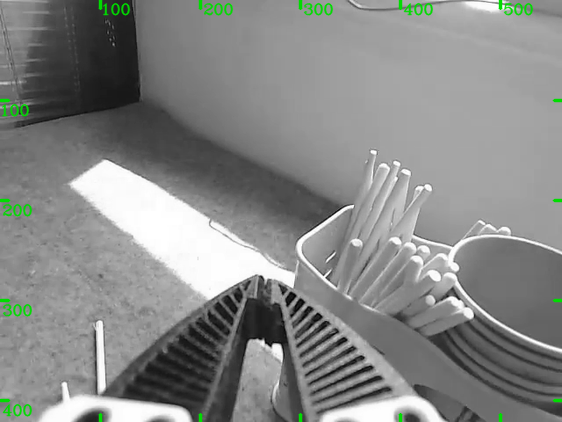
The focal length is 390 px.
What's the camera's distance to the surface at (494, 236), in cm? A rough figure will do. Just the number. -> 20
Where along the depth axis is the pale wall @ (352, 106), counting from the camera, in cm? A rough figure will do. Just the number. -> 48
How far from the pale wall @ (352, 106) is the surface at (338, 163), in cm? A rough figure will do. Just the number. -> 8
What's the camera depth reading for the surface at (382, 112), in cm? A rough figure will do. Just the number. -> 46
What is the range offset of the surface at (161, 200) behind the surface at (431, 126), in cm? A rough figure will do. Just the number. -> 7
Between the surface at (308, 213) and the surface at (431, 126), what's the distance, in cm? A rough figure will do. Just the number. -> 18
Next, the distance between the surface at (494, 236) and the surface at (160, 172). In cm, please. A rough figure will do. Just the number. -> 45
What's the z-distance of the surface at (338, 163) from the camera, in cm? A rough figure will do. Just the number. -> 52
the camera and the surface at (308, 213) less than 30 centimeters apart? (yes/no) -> no
